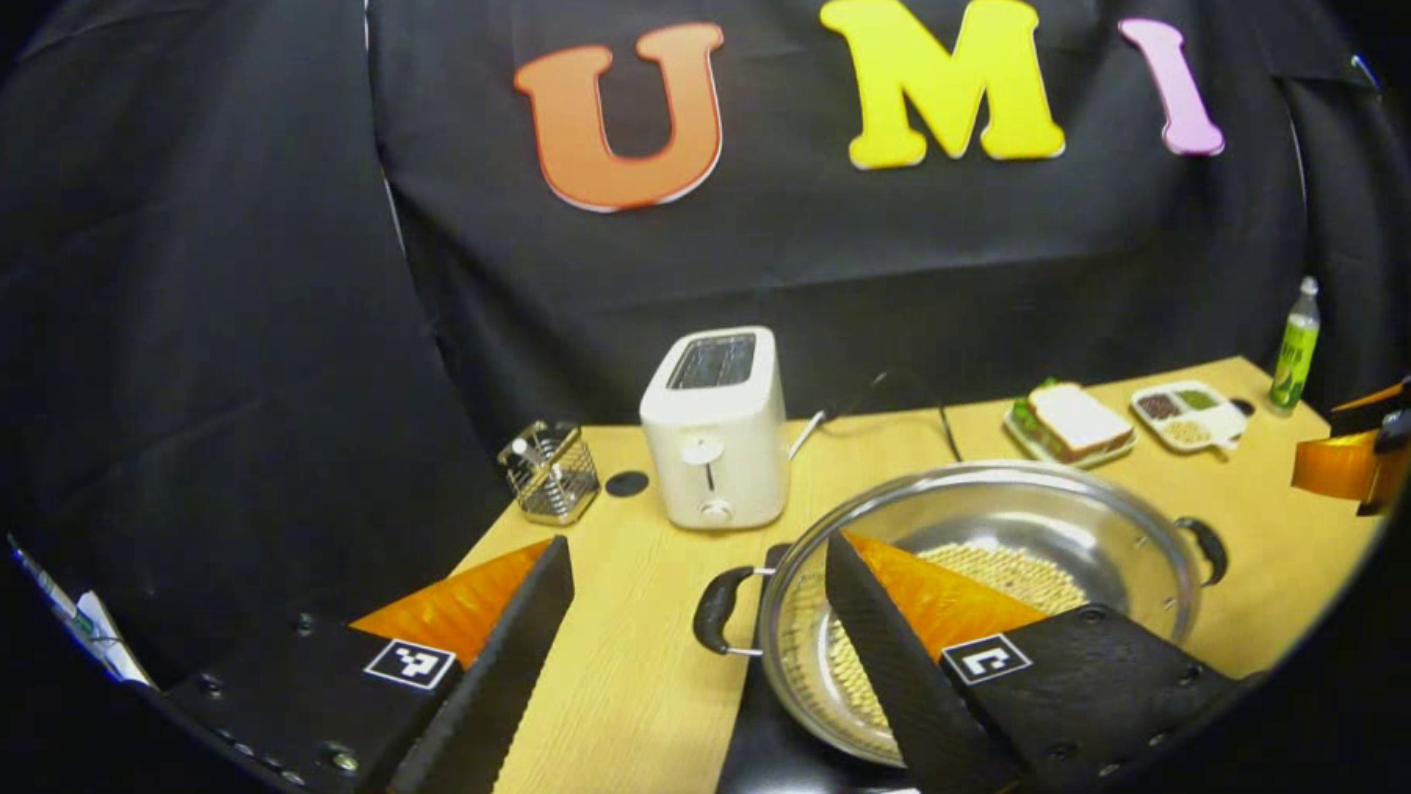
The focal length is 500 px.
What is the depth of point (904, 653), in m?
0.07
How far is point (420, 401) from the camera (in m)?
0.67
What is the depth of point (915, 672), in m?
0.07
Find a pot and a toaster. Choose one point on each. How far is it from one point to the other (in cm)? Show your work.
Pot: pixel (1028, 506), depth ≈ 31.4 cm
Toaster: pixel (714, 415), depth ≈ 40.9 cm
Gap across the image ≈ 25.8 cm
Depth gap = 40.9 − 31.4 = 9.5 cm
Distance = √(gap across the image² + depth gap²) = √(25.8² + 9.5²) = 27.5 cm
